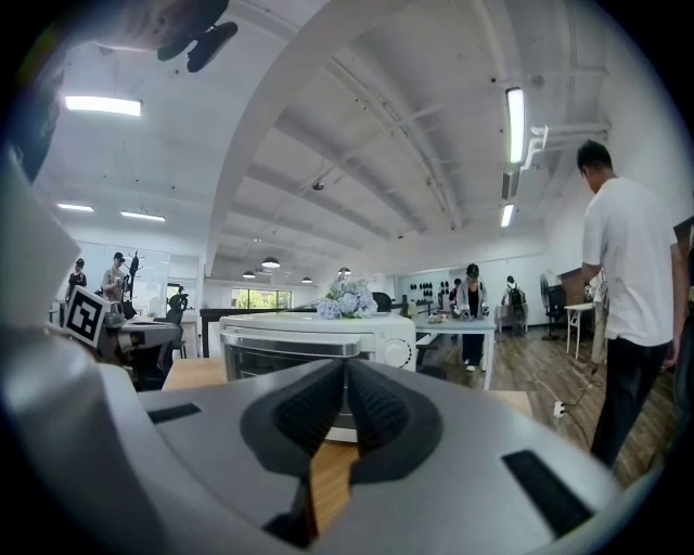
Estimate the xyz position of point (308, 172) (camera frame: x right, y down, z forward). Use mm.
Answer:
(-896, -2250, 3047)

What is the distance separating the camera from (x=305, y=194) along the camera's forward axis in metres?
3.752

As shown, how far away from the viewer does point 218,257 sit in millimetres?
5351

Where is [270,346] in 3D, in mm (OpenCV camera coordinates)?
(-132, 112, 241)

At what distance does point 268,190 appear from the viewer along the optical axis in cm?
340.8

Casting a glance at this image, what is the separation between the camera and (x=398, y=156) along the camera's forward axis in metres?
2.572

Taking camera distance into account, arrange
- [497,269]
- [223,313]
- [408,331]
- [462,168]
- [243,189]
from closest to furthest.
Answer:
[408,331]
[223,313]
[462,168]
[243,189]
[497,269]

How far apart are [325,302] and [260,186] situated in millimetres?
4211

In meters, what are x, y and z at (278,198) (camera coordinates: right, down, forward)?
(-1.890, -2.081, 3.789)

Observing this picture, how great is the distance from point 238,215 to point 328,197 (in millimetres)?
2714

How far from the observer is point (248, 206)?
3.895 m

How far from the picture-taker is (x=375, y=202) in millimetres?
4222

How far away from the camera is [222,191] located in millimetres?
1309

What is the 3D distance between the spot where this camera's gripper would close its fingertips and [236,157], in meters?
1.605

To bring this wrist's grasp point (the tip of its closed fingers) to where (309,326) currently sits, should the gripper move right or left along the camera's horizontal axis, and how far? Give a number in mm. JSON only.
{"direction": "left", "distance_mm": 67}

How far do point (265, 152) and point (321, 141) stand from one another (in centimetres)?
108.9

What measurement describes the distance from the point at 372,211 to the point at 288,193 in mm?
2477

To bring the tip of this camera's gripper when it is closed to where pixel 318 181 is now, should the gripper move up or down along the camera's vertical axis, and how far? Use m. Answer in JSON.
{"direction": "up", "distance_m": 1.627}

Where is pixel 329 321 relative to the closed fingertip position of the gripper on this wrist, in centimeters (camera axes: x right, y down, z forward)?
(-3.3, 2.6, 18.8)

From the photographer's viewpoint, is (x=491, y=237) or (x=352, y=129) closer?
(x=352, y=129)

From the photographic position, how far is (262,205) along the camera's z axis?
399.2 centimetres

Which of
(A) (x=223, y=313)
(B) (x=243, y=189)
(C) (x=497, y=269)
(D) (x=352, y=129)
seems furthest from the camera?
(C) (x=497, y=269)

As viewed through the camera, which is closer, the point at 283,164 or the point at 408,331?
the point at 408,331

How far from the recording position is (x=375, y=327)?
0.269m

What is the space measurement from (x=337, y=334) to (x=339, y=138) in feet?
10.219

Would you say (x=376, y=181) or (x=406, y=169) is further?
(x=376, y=181)

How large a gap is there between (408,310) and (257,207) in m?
4.716
